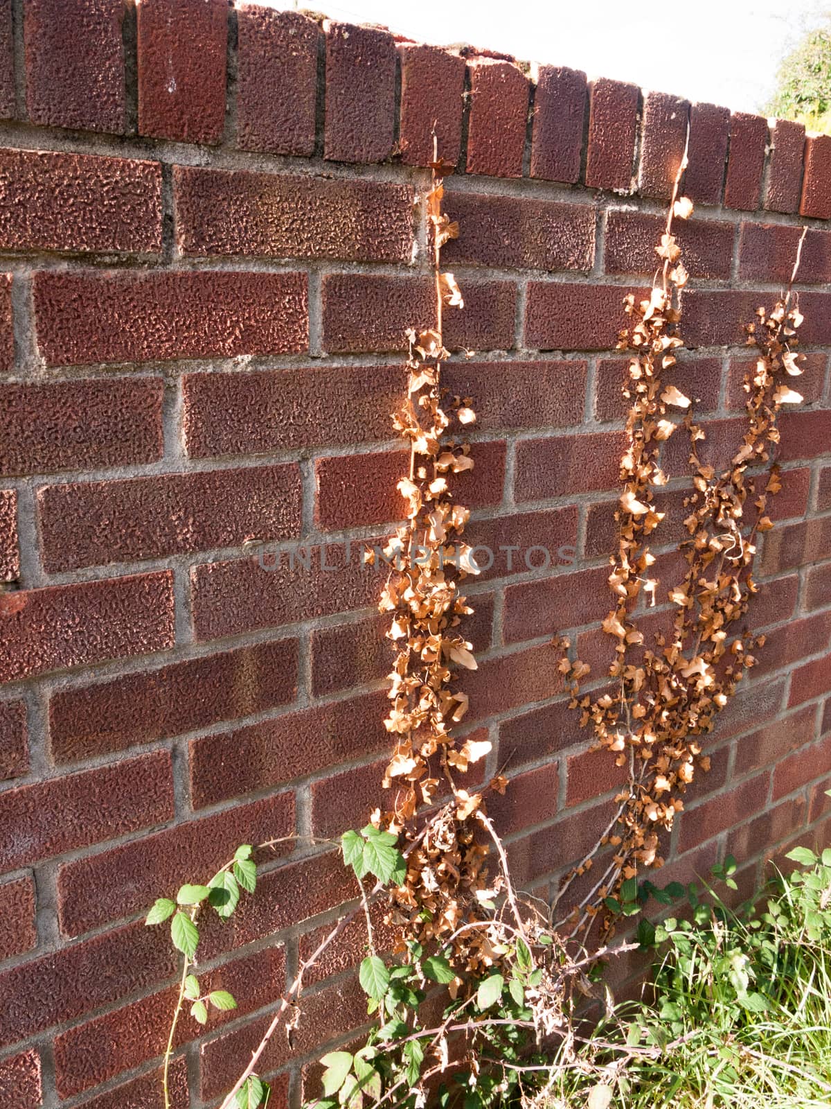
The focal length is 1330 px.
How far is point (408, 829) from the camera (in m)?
1.20
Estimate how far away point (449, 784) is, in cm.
122.4
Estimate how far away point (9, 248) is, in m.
0.89
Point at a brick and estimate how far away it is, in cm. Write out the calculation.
Pixel: (167, 314)
Edges: (37, 319), (307, 312)
Size in pixels = sqrt((307 - 37)**2 + (319 - 312)**2) = 270 px
Real size ~ 19.5 cm
Depth = focal length * real size / size in pixels = 1330 * 19.5 / 270 = 96.1 cm
